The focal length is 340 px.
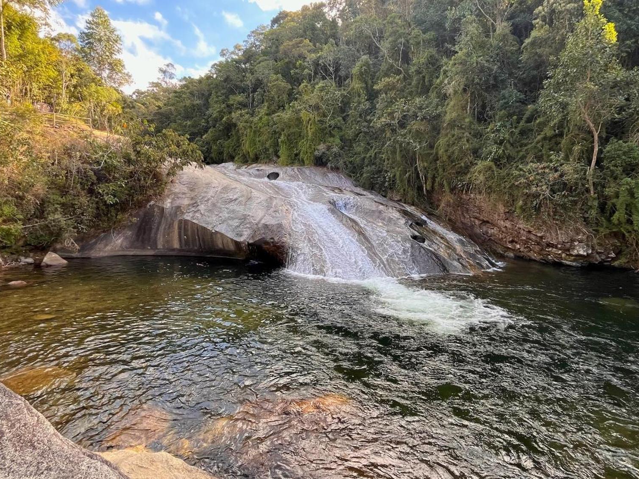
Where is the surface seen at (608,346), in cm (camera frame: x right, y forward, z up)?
(612, 682, -226)

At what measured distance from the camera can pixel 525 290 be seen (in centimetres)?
1091

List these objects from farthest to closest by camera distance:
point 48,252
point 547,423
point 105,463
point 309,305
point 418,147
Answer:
point 418,147 → point 48,252 → point 309,305 → point 547,423 → point 105,463

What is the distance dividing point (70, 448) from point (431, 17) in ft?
108

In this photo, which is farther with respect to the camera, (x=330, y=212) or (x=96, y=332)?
(x=330, y=212)

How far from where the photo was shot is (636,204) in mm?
12398

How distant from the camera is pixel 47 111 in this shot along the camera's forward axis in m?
22.2

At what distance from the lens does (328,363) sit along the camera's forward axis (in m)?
6.25

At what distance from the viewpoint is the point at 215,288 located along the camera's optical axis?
11.3 m

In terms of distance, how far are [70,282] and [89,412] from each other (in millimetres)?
8138

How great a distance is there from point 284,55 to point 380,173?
23.7 metres

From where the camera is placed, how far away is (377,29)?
30.8 m

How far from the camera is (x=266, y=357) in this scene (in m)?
6.51

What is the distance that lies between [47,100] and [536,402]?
2932cm

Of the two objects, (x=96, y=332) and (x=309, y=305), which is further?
(x=309, y=305)

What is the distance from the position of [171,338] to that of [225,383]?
234 centimetres

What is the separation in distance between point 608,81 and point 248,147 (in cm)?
2712

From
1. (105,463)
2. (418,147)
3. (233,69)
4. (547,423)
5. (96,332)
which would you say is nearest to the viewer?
(105,463)

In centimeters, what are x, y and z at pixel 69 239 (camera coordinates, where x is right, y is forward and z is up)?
(-1056, 1489, 0)

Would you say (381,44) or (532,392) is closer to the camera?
(532,392)

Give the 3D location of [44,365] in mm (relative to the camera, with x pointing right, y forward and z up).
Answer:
(-4752, 6122, -2197)

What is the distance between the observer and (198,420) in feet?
15.6

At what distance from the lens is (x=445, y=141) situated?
59.6 feet
